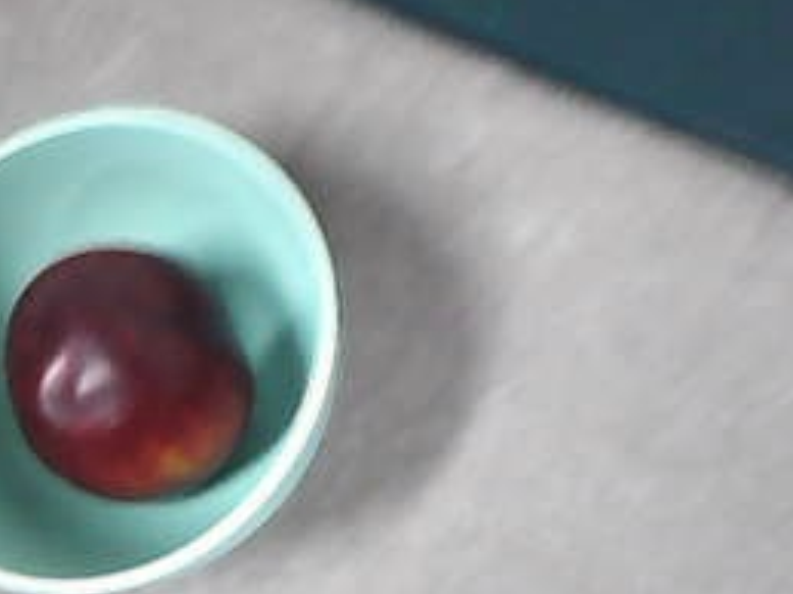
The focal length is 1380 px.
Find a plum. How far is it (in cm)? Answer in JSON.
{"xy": [127, 372], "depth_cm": 31.5}
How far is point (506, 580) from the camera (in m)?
0.331
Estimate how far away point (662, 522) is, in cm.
32.3
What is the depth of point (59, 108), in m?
0.414
